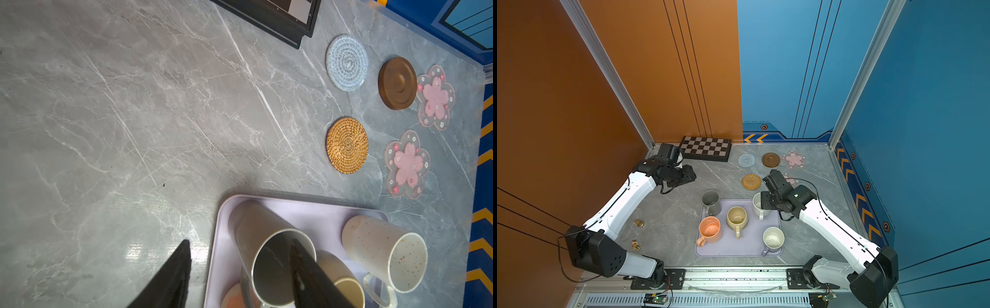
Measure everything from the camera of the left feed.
(1) Please estimate the fingertips' distance from the grey cup seen at (256, 226).
Solution: 127 millimetres
